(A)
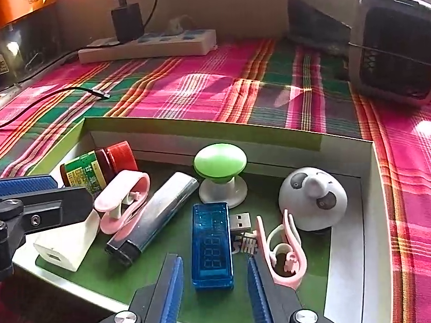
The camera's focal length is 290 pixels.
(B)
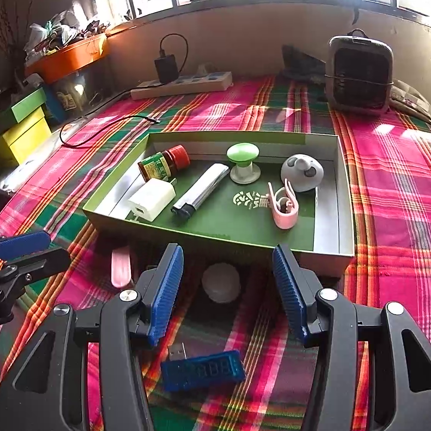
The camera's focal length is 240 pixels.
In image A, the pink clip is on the left.
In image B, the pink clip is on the left.
